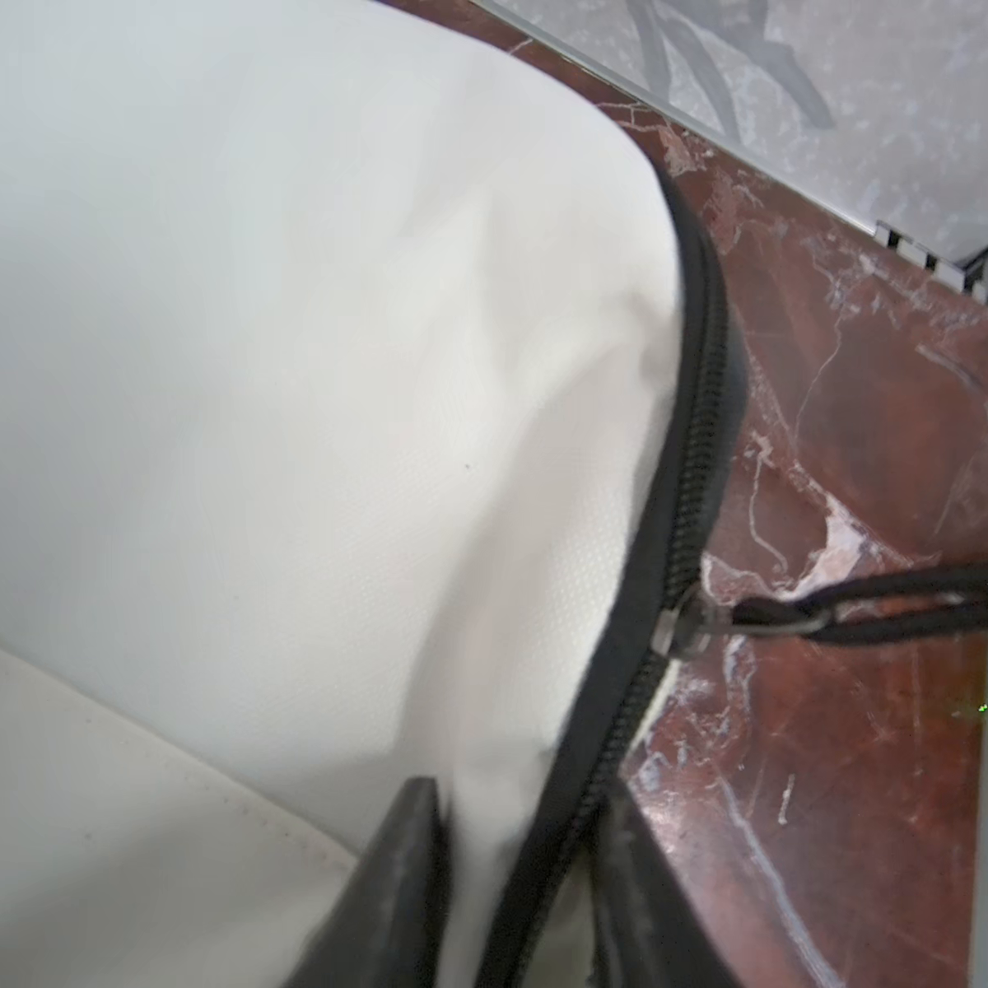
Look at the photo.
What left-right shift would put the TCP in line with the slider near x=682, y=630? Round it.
Right 1 in.
